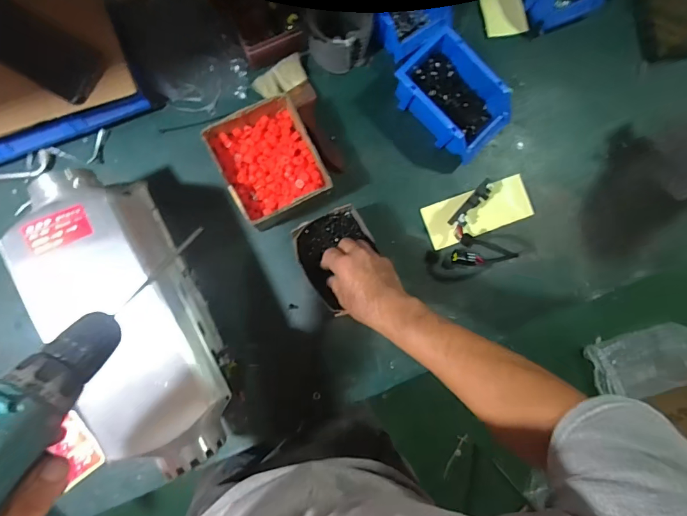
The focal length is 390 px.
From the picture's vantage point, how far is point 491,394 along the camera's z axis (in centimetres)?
38.6

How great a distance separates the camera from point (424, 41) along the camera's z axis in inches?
24.52

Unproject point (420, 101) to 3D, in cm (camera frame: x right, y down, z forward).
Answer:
(12.1, -24.7, 62.1)

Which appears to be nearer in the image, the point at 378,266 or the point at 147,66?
the point at 378,266

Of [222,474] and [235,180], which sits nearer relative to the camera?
[235,180]

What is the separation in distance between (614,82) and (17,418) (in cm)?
94.8

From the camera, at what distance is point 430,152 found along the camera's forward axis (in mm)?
687

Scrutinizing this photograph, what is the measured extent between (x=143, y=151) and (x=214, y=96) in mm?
144

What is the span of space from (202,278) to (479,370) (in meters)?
0.471

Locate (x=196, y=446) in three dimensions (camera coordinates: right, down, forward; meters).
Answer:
(-0.179, 0.228, 0.480)

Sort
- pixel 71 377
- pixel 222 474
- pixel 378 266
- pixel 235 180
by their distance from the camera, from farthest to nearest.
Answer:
pixel 222 474, pixel 235 180, pixel 378 266, pixel 71 377

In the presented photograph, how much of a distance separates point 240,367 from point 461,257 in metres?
0.404

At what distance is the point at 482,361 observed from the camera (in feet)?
1.327

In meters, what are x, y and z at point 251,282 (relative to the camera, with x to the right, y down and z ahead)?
(-0.153, 0.041, 0.655)

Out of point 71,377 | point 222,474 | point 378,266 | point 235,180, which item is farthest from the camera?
point 222,474

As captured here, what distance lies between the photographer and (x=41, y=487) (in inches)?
10.40

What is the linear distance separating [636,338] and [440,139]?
1.222 meters

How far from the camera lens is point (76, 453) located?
0.601 m

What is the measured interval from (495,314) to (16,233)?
0.688 m

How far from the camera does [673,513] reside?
0.631 ft

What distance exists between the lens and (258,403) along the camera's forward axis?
0.633 metres

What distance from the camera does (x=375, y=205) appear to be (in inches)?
26.32

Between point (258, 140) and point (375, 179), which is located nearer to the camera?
point (258, 140)
